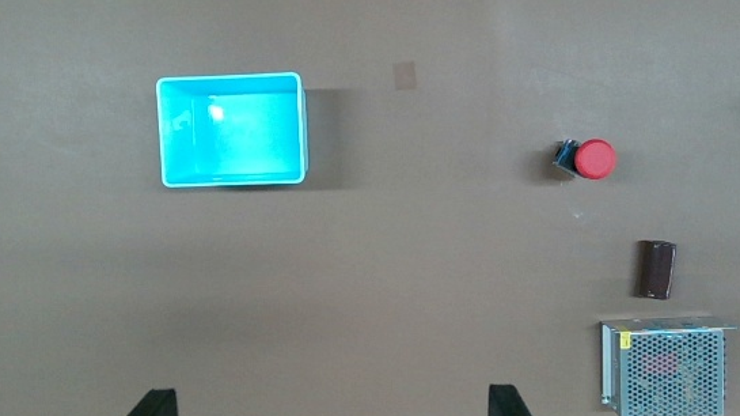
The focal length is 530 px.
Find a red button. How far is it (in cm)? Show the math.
Pixel: (596, 154)
Endpoints: (575, 159), (615, 159)
Size in pixels = 615 − 575 = 40 px
Real size ≈ 4.0 cm
Depth = focal length × real size ÷ size in pixels = 530 × 4.0 ÷ 40 = 53.0 cm
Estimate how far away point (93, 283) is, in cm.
60.9
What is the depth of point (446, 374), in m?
0.603
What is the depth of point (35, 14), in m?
0.585
